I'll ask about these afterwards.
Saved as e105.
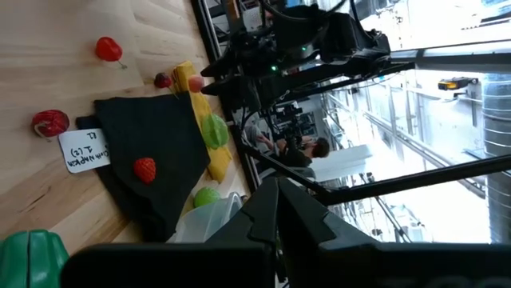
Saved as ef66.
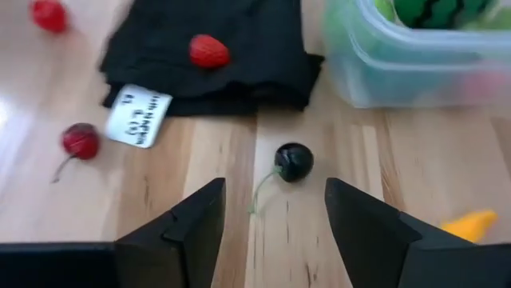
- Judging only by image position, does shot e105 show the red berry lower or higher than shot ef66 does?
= lower
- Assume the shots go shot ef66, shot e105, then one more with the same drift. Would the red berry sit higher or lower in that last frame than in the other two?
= lower
